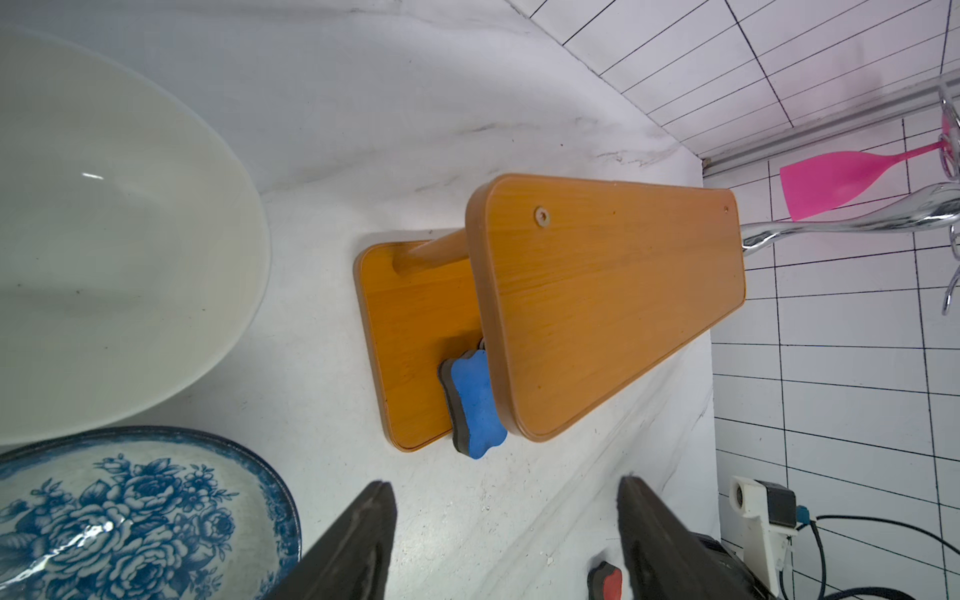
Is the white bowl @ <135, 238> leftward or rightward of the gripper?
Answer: Left.
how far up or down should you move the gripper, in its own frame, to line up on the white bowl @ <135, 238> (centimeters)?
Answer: 4.1 cm up.
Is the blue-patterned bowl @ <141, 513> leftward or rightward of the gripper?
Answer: Left.
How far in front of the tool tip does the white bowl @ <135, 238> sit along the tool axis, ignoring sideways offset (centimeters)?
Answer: 9.2 cm.
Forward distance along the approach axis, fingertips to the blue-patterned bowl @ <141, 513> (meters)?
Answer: 0.032 m.
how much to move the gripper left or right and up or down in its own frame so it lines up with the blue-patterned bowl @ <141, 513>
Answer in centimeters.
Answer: 15.7 cm left, 5.8 cm down.
